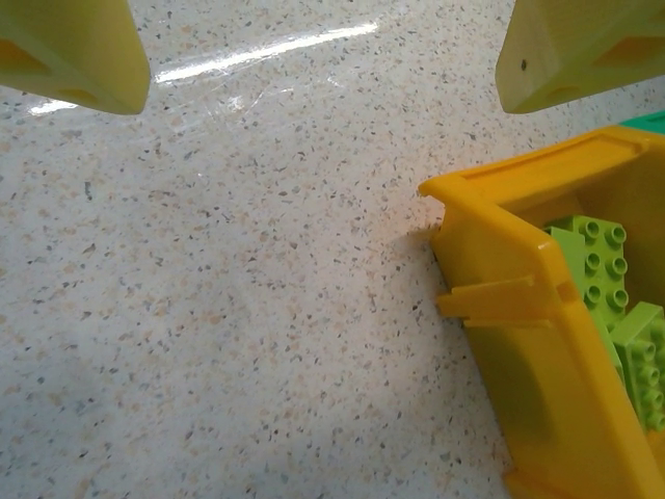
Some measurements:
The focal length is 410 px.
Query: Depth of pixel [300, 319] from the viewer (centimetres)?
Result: 17.9
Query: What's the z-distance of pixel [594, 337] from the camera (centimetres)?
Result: 12.6
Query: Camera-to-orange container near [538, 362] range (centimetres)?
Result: 14.8
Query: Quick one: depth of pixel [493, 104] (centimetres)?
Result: 23.5
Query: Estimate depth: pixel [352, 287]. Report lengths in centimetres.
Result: 18.9
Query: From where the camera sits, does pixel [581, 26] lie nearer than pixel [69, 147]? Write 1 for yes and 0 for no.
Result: 1
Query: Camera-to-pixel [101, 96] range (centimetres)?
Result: 7.8
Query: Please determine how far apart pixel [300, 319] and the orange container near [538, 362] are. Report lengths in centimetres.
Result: 9.5
